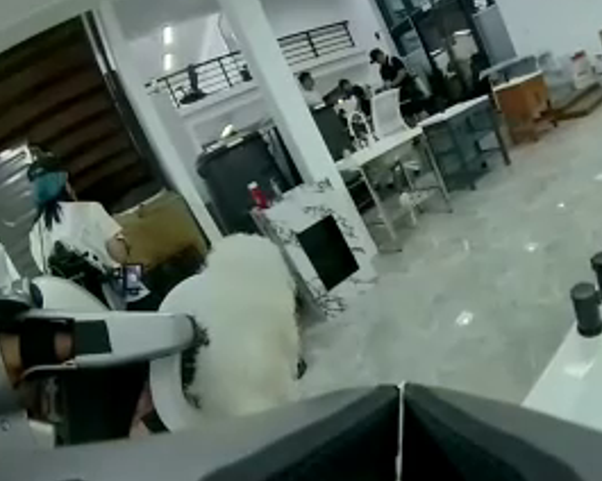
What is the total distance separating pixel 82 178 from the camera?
3528 mm

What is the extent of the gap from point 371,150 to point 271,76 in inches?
37.69

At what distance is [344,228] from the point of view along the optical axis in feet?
7.266

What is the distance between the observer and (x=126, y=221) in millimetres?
2249

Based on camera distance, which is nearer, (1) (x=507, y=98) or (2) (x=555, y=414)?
(2) (x=555, y=414)

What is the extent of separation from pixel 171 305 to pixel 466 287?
174.6 cm

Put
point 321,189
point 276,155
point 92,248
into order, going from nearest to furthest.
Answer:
point 92,248, point 321,189, point 276,155

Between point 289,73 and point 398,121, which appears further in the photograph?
point 398,121

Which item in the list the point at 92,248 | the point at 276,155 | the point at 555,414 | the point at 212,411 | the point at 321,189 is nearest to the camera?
the point at 212,411

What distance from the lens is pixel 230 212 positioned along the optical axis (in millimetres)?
2744

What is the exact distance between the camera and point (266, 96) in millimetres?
2519

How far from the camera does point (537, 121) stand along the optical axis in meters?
3.312

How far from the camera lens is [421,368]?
4.515ft

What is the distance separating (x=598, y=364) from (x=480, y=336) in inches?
40.00

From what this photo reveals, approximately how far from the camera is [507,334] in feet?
4.031

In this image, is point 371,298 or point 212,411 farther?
point 371,298

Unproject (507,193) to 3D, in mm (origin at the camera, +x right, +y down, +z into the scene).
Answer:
(1642, -373, 2411)

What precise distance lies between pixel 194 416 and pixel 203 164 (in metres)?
2.659

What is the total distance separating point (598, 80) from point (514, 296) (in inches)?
193.20

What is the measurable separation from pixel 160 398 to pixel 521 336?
1375 mm

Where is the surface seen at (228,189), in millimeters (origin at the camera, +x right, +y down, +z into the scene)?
(-568, -388, 2718)

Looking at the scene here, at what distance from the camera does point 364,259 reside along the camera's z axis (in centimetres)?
228.4

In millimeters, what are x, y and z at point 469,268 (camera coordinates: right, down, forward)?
(959, 176, 1825)
